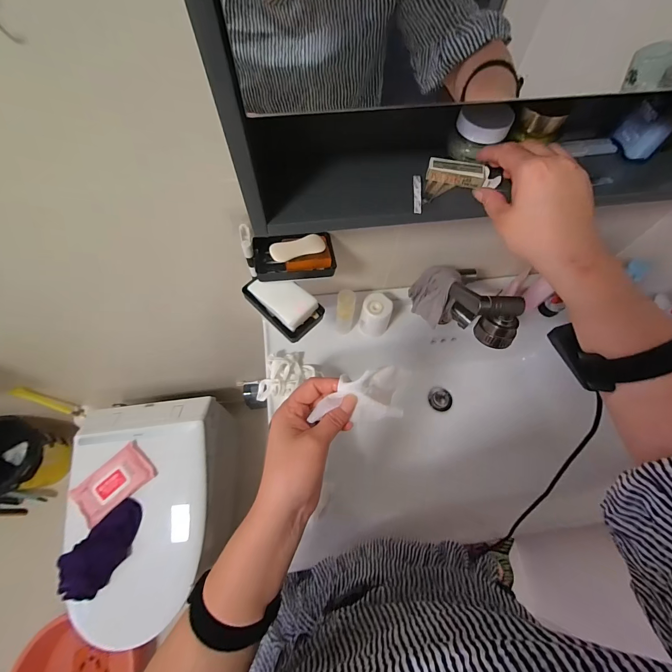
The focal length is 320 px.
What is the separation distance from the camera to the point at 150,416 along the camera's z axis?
39.49 inches

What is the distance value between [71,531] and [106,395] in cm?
53.4

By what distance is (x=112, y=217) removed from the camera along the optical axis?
3.633 ft

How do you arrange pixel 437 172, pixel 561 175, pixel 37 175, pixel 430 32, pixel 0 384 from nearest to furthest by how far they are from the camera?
pixel 561 175 < pixel 437 172 < pixel 430 32 < pixel 37 175 < pixel 0 384

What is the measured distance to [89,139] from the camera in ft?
3.290

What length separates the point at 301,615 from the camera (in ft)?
1.393

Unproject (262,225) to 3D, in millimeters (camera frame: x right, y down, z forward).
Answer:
(-78, -118, 343)

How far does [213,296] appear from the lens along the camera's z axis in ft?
5.064

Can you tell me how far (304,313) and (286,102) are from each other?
40.5 cm

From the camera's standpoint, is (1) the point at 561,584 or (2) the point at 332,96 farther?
(1) the point at 561,584

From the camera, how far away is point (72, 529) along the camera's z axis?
88.4 centimetres

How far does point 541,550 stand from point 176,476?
1322mm

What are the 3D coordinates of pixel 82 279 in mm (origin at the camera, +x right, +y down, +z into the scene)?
(-836, -185, 1058)

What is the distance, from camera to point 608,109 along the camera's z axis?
472 mm

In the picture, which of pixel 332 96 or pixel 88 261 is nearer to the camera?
pixel 332 96

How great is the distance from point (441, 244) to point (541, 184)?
0.406 m

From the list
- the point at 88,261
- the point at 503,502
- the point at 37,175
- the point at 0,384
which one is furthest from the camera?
the point at 0,384

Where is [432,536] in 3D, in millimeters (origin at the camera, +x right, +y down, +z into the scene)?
(194, 402, 644)

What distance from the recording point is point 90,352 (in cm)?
118.1

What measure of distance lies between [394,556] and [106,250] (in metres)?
1.253

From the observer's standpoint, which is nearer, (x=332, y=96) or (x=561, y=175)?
(x=561, y=175)

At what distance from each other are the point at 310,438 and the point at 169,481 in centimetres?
87.2

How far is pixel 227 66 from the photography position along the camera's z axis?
0.696 ft
